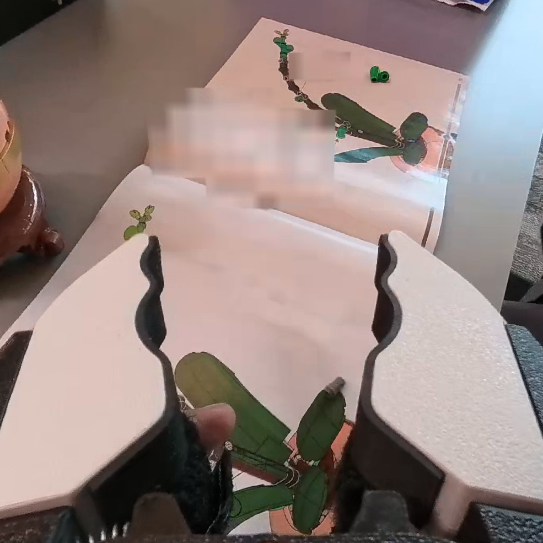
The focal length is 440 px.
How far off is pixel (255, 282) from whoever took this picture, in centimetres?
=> ~23 cm.
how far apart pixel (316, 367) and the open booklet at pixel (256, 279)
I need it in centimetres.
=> ~5 cm.
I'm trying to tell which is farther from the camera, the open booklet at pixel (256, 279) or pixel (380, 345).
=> The open booklet at pixel (256, 279).
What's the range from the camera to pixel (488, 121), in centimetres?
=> ~32 cm.
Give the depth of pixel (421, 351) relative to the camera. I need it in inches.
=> ~3 in.
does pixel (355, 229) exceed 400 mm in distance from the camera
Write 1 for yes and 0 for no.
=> 0
